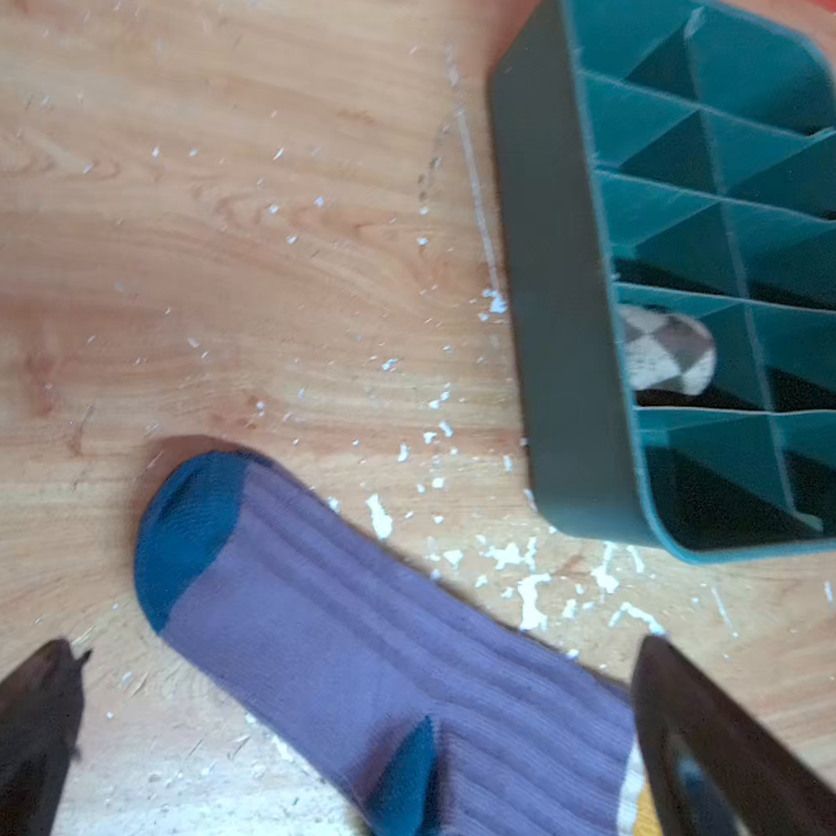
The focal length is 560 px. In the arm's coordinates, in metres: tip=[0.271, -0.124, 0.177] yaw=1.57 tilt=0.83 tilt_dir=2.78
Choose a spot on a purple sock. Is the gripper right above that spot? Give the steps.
Purple sock: at (474, 742)
Where the gripper would land: (206, 586)
Error right in the image ~ 0.126 m
Error up in the image ~ -0.068 m
Image right, in the arm's axes = (cos(yaw), sin(yaw)) = (cos(1.57), sin(1.57)) = (0.001, 1.000)
Image up, in the arm's axes = (-sin(yaw), cos(yaw)) = (-1.000, 0.001)
Move = error right * image right + error up * image up = 0.126 * (0.001, 1.000) + (-0.068) * (-1.000, 0.001) = (0.068, 0.126) m
Target = tip + move = (0.271, -0.124) + (0.068, 0.126) = (0.339, 0.002) m
Length of the move = sqrt(0.068**2 + 0.126**2) = 0.143 m
Lined up (within 0.02 m)? 0.143 >= 0.02, so no
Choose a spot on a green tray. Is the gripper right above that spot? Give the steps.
Green tray: at (764, 247)
Where the gripper would land: (206, 586)
Error right in the image ~ 0.367 m
Error up in the image ~ 0.196 m
Image right, in the arm's axes = (cos(yaw), sin(yaw)) = (cos(1.57), sin(1.57)) = (0.001, 1.000)
Image up, in the arm's axes = (-sin(yaw), cos(yaw)) = (-1.000, 0.001)
Move = error right * image right + error up * image up = 0.367 * (0.001, 1.000) + 0.196 * (-1.000, 0.001) = (-0.196, 0.367) m
Target = tip + move = (0.271, -0.124) + (-0.196, 0.367) = (0.075, 0.243) m
Length of the move = sqrt((-0.196)**2 + 0.367**2) = 0.416 m
Lined up (within 0.02 m)? 0.416 >= 0.02, so no
